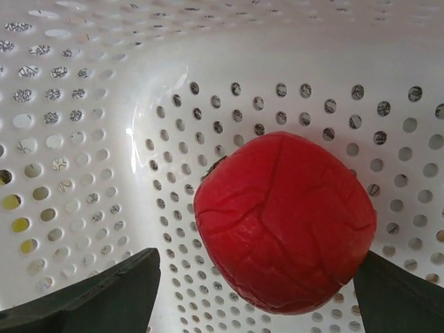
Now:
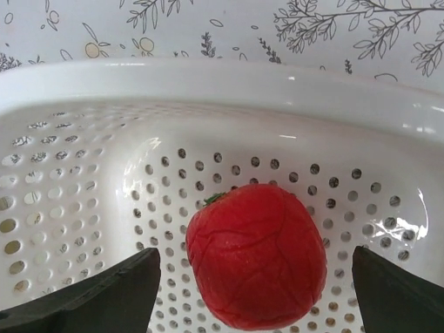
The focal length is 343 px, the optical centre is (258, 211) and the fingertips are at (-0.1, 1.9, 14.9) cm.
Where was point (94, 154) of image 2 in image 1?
[96, 96]
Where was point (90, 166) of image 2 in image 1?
[93, 110]
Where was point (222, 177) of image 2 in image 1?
[243, 114]
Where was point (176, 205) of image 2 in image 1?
[194, 153]
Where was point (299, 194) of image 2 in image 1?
[338, 130]
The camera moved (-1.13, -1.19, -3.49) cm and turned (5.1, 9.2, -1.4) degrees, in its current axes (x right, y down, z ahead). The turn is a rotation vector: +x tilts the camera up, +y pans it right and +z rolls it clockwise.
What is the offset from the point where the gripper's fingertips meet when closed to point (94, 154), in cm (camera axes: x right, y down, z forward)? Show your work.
Match in image 1: (96, 96)
Lens distortion: small
With the camera's turn undone = (96, 96) rotated by (-5.1, -9.2, 1.4) degrees = (31, 115)
Disparity in x = 31 − 94 = -63 px
Pixels from centre = 31 − 258 = -227 px
Depth = (focal length × move right − pixels from centre × move ahead) / disparity = (343 × (-1.13) − (-227) × (-3.49)) / (-63) = (-387.59 − 792.23) / (-63) = -1179.82 / (-63) = 18.7 cm
Right of the camera = (x − centre x) × depth / focal length = (94 − 258) × 18.7 / 343 = -8.9 cm
Down from the camera = (y − centre y) × depth / focal length = (154 − 211) × 18.7 / 343 = -3.1 cm
From the fingertips = (right, down, depth) − fingertips = (-8.9, -3.1, 18.7) − (-0.1, 1.9, 14.9) = (-8.8, -5.0, 3.8) cm
Is that point where the fingertips would close? no
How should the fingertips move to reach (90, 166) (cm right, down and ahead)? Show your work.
Match in image 1: (93, 110)
Lens distortion: small
With the camera's turn undone = (93, 110) rotated by (-5.1, -9.2, 1.4) degrees = (26, 130)
Disparity in x = 26 − 90 = -64 px
Pixels from centre = 26 − 258 = -232 px
Depth = (focal length × move right − pixels from centre × move ahead) / disparity = (343 × (-1.13) − (-232) × (-3.49)) / (-64) = (-387.59 − 809.68) / (-64) = -1197.27 / (-64) = 18.7 cm
Right of the camera = (x − centre x) × depth / focal length = (90 − 258) × 18.7 / 343 = -9.2 cm
Down from the camera = (y − centre y) × depth / focal length = (166 − 211) × 18.7 / 343 = -2.5 cm
From the fingertips = (right, down, depth) − fingertips = (-9.2, -2.5, 18.7) − (-0.1, 1.9, 14.9) = (-9.1, -4.4, 3.8) cm
Is that point where the fingertips would close? no
